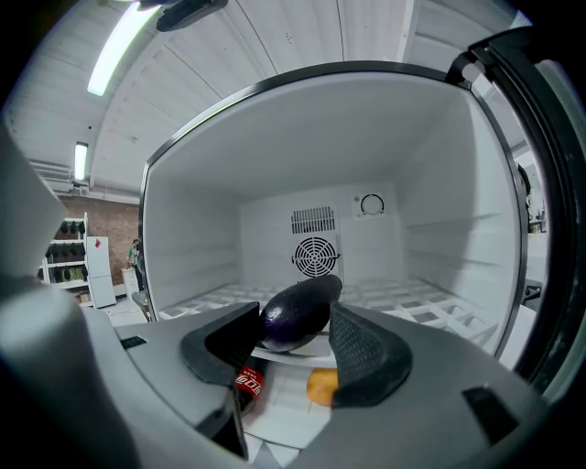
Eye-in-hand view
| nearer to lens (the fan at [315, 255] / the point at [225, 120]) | The point at [225, 120]. |
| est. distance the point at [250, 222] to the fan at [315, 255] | 16.4 cm. |
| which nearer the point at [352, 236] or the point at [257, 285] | The point at [352, 236]. |
